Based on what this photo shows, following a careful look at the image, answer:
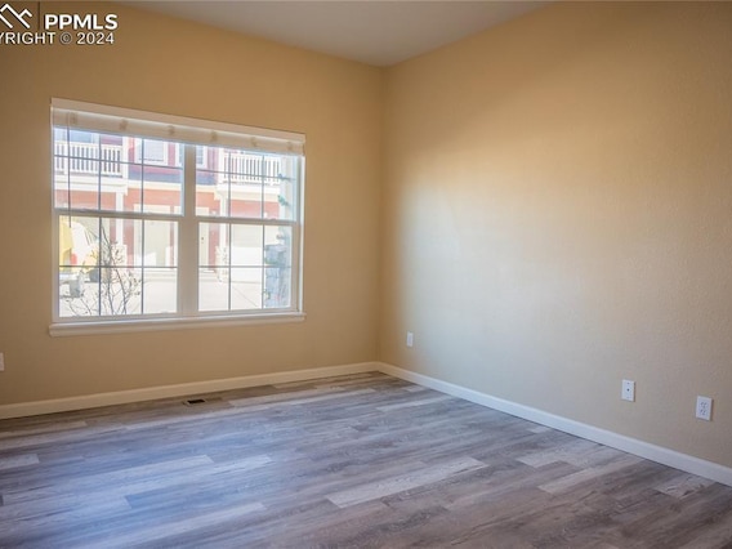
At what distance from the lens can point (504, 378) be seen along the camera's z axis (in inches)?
156

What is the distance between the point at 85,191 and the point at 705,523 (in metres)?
4.02

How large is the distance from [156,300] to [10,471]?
5.24ft

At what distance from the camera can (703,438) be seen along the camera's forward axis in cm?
287

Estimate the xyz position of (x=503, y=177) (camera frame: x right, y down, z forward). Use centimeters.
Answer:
(98, -70, 395)

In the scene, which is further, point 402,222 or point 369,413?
point 402,222

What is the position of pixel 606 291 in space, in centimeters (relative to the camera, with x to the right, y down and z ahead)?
(144, 10, 330)

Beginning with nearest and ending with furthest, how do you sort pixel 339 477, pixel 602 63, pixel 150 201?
pixel 339 477
pixel 602 63
pixel 150 201

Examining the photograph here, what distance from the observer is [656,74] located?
3.03 metres

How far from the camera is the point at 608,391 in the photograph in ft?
10.8

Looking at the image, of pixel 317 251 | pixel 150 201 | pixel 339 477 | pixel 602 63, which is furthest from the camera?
pixel 317 251

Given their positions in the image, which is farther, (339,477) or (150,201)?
(150,201)

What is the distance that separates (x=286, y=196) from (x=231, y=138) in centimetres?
69

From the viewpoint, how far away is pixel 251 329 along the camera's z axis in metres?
4.50

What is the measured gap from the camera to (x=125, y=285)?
4000mm

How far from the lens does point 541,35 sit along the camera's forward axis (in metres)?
3.65

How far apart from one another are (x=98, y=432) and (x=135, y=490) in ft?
3.09

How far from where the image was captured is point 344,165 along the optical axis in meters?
4.89

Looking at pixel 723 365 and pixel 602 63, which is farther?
pixel 602 63

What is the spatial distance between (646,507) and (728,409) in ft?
2.35

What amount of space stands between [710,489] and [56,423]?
3.71 metres

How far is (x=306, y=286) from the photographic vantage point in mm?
4745

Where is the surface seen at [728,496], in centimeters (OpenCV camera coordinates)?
(173, 106, 264)
